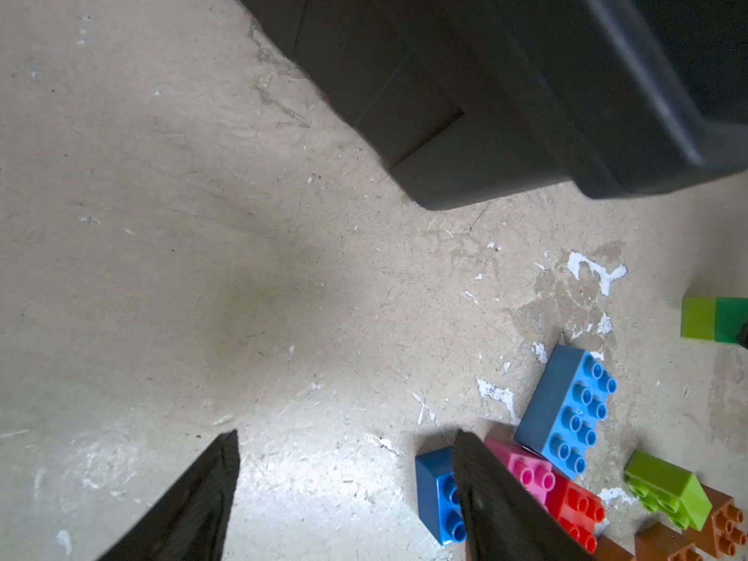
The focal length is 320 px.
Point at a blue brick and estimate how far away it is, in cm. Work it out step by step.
Pixel: (566, 410)
Endpoints: (547, 458), (593, 357)
Apparent span = √((593 - 547)² + (458 - 357)²) = 111 px
Actual span ≈ 6.1 cm
Depth = focal length · actual span / apparent span = 320 · 6.1 / 111 = 17.6 cm
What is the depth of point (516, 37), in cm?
6.8
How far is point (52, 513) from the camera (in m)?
0.117
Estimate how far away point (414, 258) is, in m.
0.173
